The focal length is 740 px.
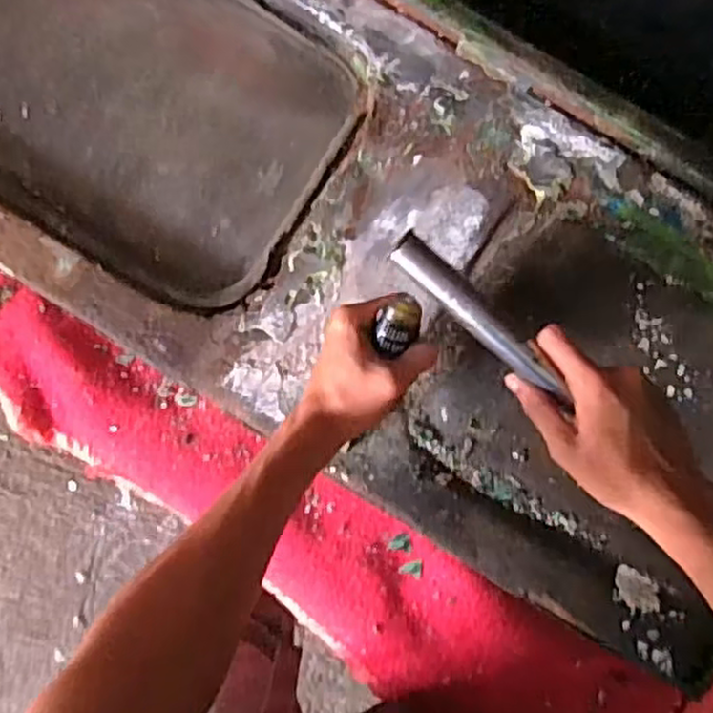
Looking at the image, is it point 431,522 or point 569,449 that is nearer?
point 569,449

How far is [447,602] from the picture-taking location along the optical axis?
645 mm

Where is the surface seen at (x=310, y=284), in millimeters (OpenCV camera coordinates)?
(-36, -59, 598)

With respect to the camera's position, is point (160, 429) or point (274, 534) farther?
point (160, 429)

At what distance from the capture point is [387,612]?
64.8 cm

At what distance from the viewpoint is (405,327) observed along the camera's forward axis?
1.658 feet

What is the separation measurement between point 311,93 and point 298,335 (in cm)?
20.8

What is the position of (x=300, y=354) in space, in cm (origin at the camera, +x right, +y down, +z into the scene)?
(-4.4, -0.3, 59.8)

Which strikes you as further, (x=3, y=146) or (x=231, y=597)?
(x=3, y=146)

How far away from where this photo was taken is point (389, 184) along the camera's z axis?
60.1cm

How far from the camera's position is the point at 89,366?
25.57 inches

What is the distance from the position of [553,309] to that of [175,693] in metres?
0.39

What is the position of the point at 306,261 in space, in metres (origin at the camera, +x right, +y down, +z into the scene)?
(-0.039, -0.078, 0.597)

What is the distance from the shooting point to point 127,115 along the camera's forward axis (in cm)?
62.0

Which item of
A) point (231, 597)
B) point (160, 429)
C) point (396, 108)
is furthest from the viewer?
point (160, 429)

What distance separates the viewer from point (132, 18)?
618mm

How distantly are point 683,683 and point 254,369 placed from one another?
1.363 feet

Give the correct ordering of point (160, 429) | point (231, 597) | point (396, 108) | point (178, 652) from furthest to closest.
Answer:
1. point (160, 429)
2. point (396, 108)
3. point (231, 597)
4. point (178, 652)

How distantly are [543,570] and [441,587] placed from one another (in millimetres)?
96

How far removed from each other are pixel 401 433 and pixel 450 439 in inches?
1.61

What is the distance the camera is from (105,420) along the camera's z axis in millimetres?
655

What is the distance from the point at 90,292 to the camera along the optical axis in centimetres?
59.6

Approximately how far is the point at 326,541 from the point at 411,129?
358mm
